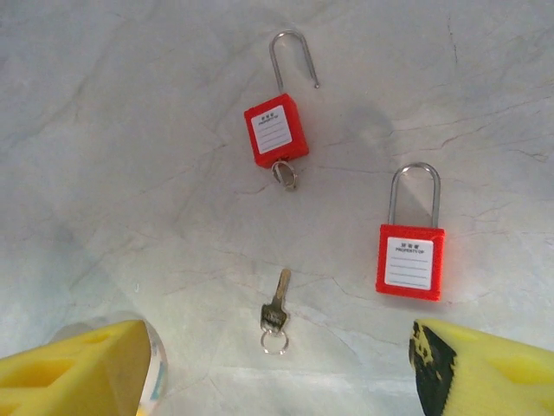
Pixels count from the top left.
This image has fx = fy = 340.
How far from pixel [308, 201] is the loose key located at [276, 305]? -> 8.5 cm
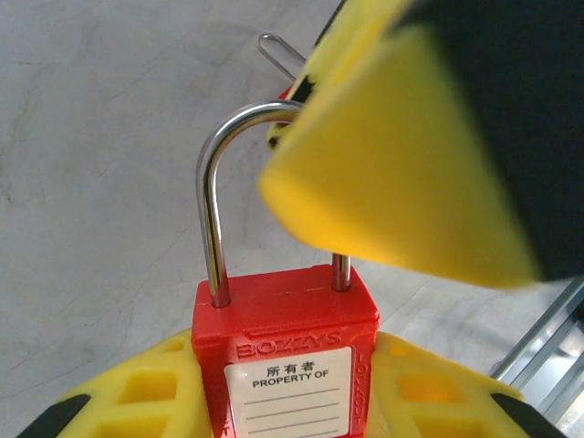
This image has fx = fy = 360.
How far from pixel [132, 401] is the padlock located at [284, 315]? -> 3.4 cm
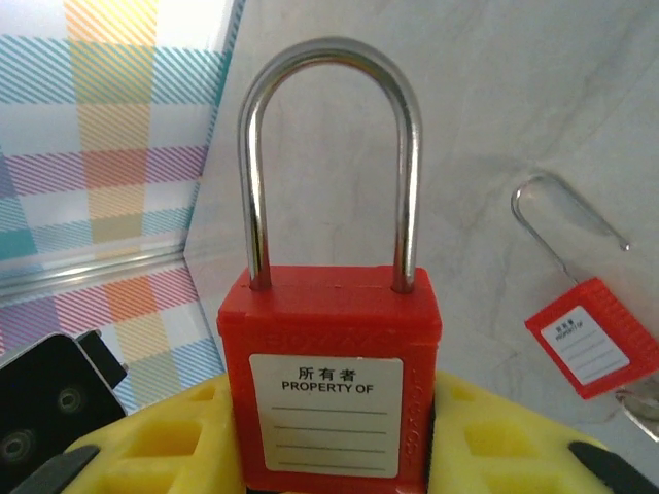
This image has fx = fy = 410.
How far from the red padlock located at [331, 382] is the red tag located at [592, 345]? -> 16.9 cm
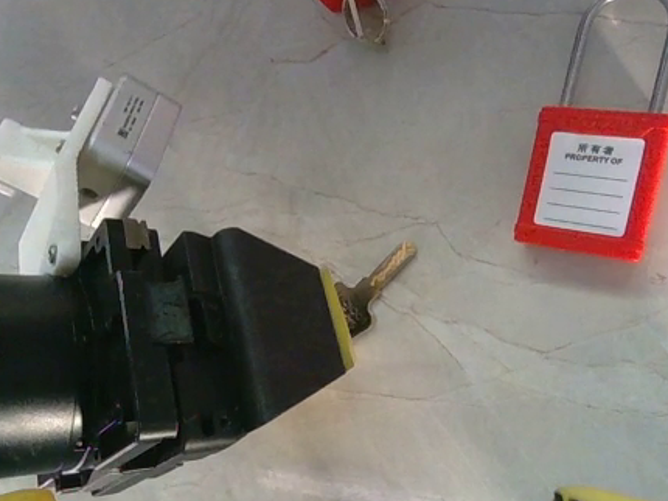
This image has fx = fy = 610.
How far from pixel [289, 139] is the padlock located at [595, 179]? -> 12.8 cm
